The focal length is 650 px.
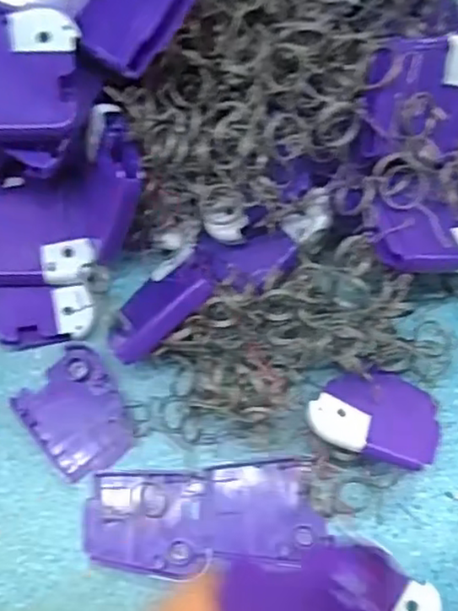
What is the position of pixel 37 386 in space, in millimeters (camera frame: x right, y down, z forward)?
(-101, 43, 333)

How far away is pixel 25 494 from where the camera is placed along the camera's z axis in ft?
1.038

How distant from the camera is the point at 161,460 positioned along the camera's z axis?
32.1 cm

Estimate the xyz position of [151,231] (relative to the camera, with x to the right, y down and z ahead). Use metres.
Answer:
(-0.040, -0.036, 0.338)

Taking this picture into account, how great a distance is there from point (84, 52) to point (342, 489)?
22.9cm

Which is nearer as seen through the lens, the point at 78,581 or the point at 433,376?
the point at 78,581

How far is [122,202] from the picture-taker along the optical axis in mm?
304

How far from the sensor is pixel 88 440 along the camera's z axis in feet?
1.064

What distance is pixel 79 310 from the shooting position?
1.103 ft

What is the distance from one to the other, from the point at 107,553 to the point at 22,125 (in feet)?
0.654

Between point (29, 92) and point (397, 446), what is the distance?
0.222 meters

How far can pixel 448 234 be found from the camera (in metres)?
0.305

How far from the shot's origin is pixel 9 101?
28.5 centimetres

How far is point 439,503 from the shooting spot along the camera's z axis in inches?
12.28

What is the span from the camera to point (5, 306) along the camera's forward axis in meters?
0.328

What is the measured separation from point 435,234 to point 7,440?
23.0cm

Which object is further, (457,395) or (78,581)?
(457,395)

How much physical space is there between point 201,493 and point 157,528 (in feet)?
0.093

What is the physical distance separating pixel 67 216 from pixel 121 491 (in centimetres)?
14.3

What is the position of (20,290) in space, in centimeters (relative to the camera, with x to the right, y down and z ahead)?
(-10.6, -0.7, 33.0)
